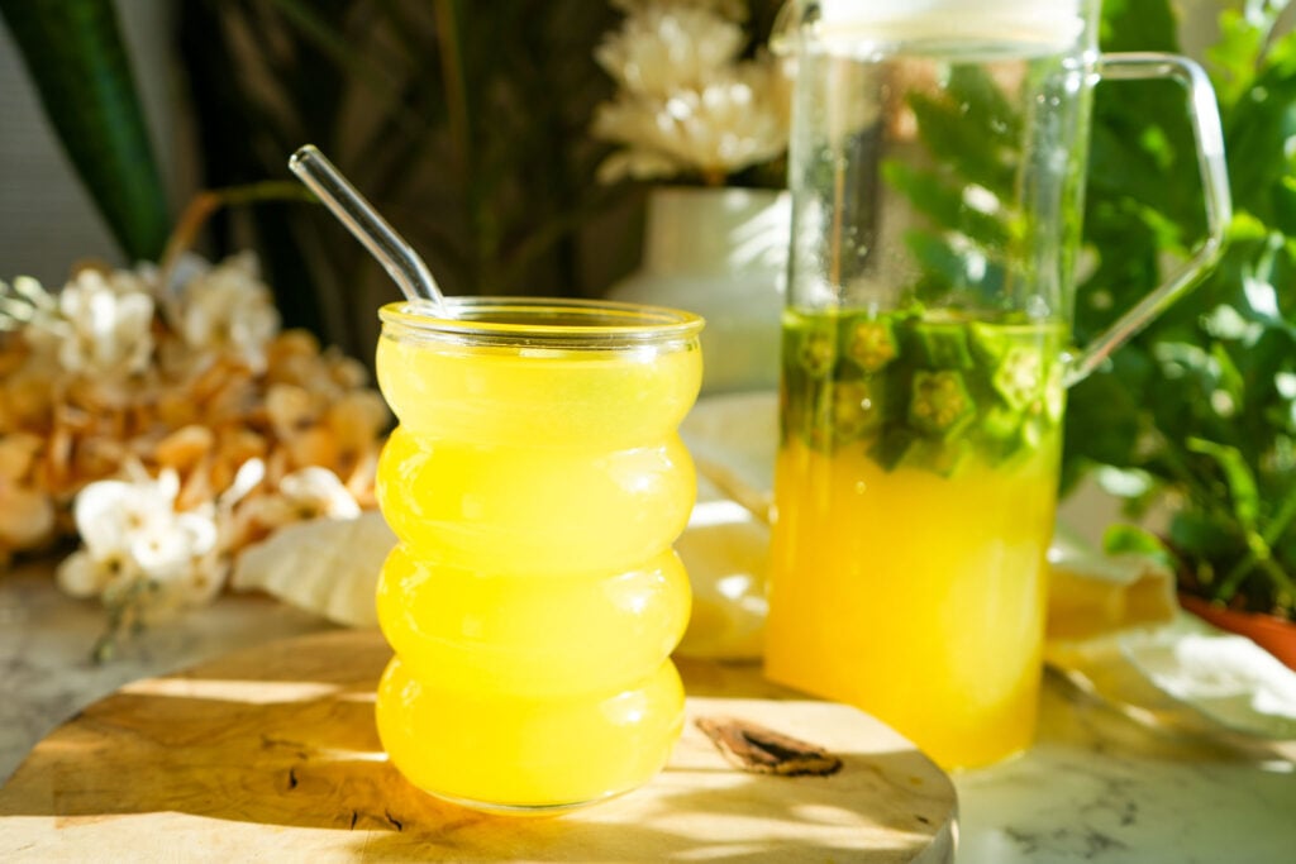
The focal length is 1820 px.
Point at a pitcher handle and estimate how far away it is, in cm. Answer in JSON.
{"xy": [1208, 186], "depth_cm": 49.0}
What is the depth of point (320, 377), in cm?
68.1
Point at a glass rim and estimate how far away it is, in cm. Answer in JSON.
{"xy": [544, 320], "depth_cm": 46.3}
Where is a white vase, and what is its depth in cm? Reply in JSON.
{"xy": [719, 275], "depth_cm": 72.0}
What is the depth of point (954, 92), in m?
0.498
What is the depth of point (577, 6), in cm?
98.5
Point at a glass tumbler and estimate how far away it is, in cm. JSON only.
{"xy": [533, 547], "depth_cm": 42.4}
